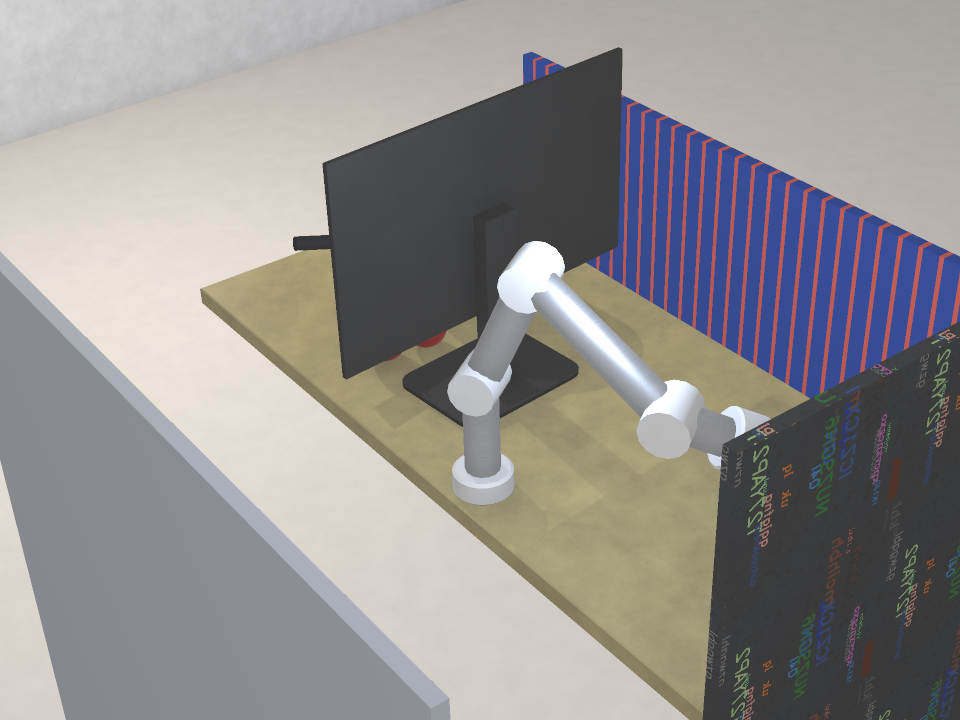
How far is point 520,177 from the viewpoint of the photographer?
2109 millimetres

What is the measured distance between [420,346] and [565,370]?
224 millimetres

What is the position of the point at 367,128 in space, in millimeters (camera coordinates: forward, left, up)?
(4814, 350, 721)

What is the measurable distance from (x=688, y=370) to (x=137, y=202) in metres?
2.588

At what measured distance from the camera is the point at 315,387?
224.9cm

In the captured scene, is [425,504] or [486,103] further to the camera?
[425,504]

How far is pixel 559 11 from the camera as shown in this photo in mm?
5587

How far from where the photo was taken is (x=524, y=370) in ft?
7.368

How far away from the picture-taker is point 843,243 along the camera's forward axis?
2.221 meters

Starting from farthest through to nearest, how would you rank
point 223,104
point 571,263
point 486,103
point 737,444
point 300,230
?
point 223,104
point 300,230
point 571,263
point 486,103
point 737,444

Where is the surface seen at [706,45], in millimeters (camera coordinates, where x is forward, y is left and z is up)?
(5285, -774, 1075)

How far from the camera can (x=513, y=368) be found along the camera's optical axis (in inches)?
87.59

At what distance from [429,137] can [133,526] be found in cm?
61.3

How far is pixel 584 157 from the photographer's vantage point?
2181 millimetres

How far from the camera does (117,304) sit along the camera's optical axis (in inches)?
156.66

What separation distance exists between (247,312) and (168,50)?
111.33 inches

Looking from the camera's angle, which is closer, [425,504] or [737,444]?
[737,444]
